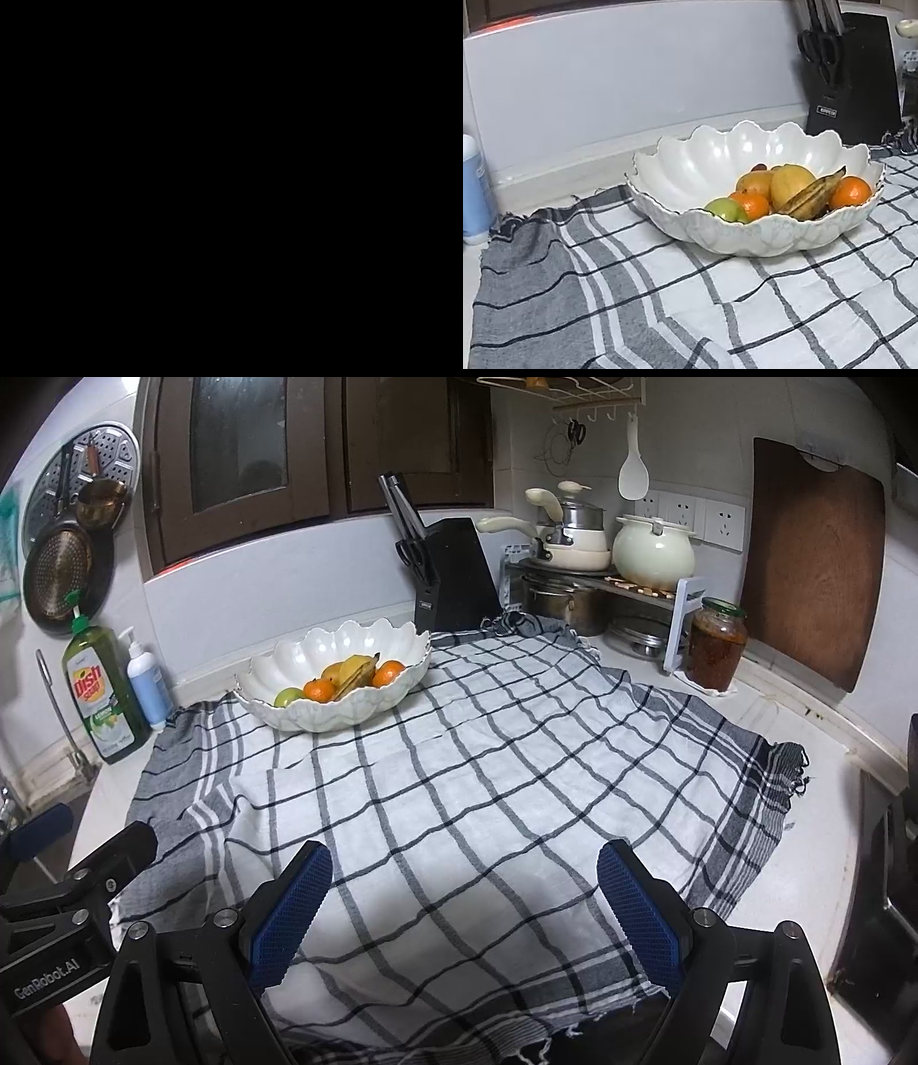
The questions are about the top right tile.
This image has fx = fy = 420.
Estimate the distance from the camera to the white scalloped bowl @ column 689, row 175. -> Close to 551 millimetres.
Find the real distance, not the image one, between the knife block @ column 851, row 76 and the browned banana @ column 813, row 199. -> It's about 293 millimetres.
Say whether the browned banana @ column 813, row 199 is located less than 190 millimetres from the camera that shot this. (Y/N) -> N.
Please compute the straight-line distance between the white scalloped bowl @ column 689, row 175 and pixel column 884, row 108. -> Looks like 351 millimetres.
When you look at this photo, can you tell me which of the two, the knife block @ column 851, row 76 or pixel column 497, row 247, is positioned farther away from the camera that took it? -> The knife block @ column 851, row 76, I'd say.
